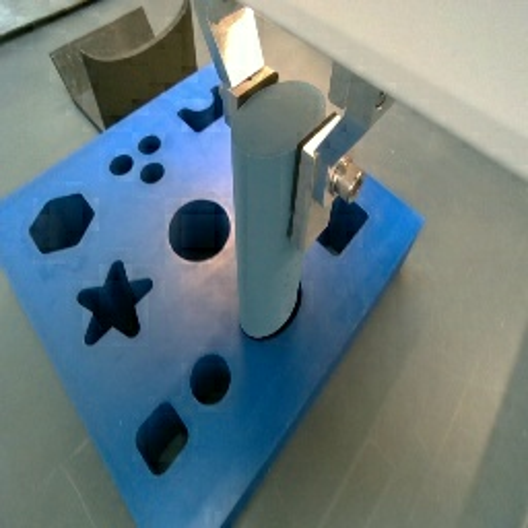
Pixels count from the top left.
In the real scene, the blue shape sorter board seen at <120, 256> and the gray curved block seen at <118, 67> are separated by 16.9 centimetres, point to point.
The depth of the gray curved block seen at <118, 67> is 30.3 centimetres.
